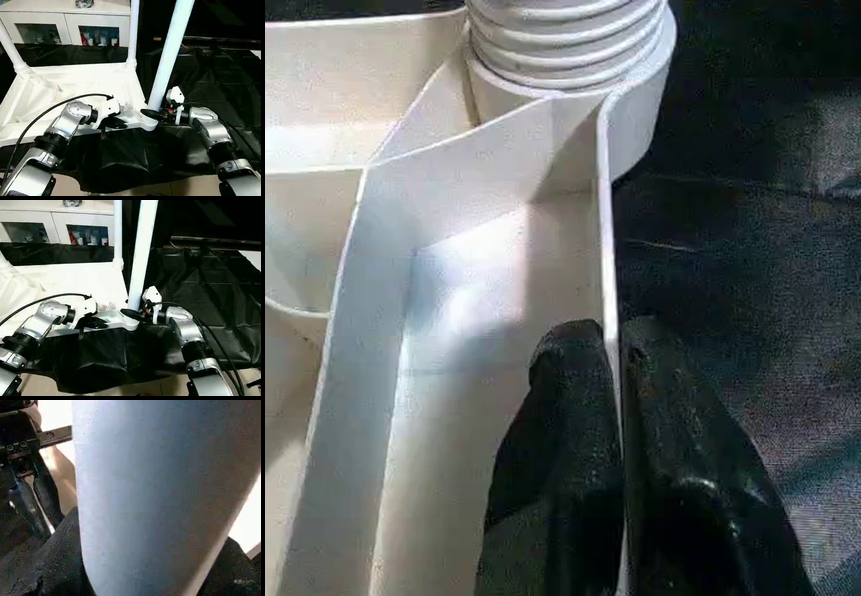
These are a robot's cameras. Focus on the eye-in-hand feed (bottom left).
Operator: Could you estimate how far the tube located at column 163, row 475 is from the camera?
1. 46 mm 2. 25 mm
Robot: 1
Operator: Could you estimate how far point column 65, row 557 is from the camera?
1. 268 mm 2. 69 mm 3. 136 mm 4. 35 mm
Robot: 2
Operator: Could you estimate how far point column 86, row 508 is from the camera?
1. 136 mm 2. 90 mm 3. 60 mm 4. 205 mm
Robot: 3
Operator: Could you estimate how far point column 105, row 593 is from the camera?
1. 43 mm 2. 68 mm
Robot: 2
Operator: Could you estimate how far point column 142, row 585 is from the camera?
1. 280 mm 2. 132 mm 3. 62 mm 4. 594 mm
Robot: 3
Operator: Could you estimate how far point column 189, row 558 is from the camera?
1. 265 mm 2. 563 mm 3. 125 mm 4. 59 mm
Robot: 4
